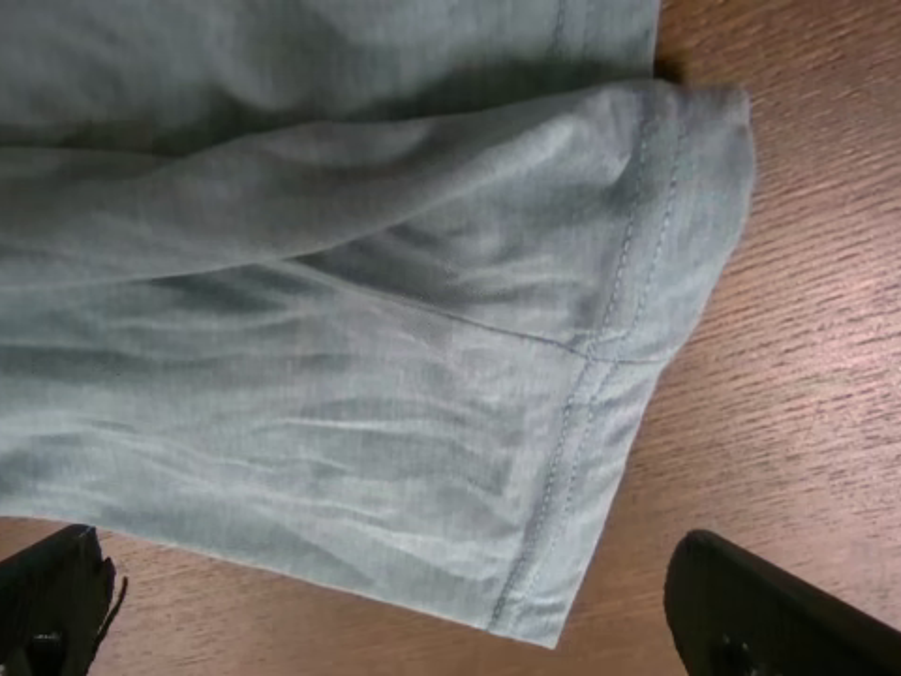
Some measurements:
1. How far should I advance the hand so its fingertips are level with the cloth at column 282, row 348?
3.1 in.
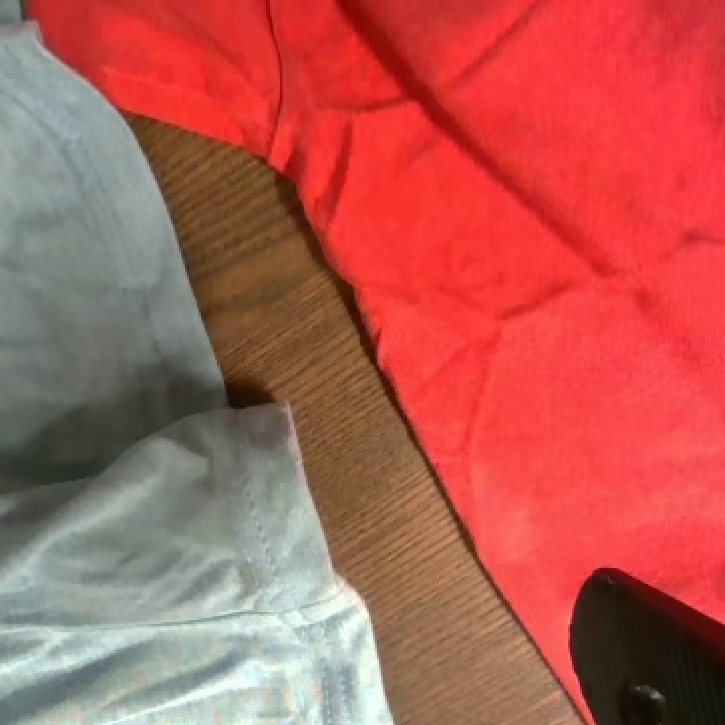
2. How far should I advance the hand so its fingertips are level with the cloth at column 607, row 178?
4.2 in.
